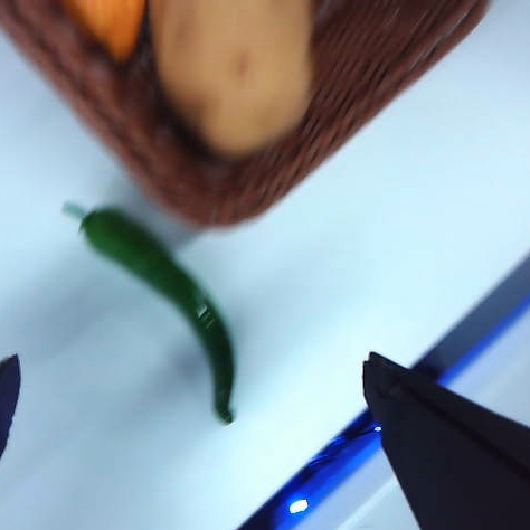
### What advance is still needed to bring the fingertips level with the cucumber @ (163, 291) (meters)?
It's 0.177 meters.

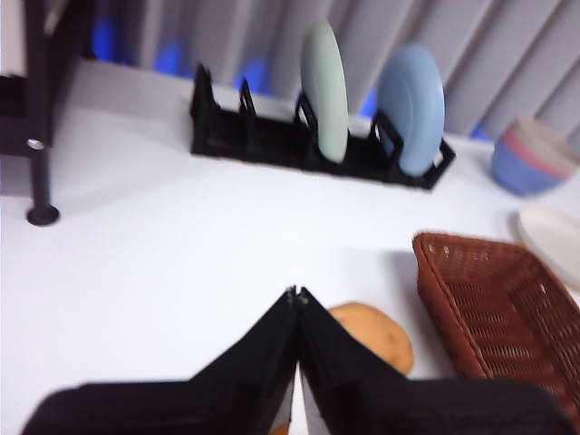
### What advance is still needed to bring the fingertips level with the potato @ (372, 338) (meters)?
It's 0.174 meters.

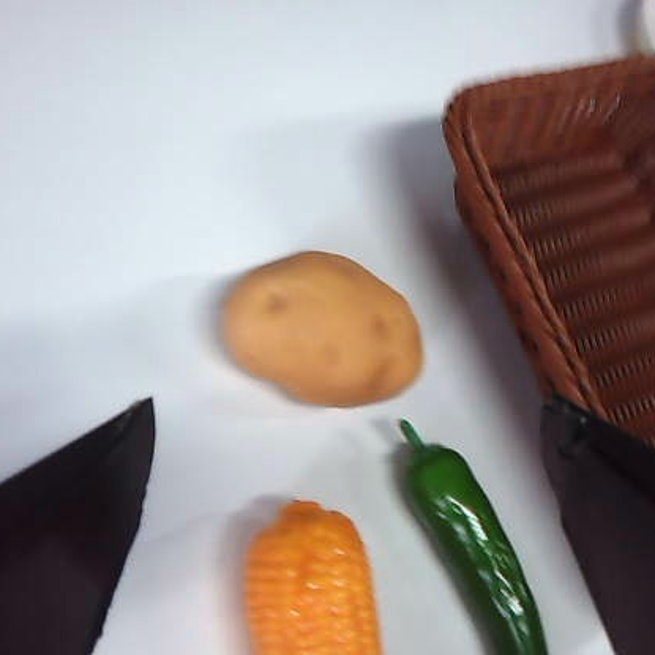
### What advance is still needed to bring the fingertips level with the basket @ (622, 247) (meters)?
It's 0.302 meters.

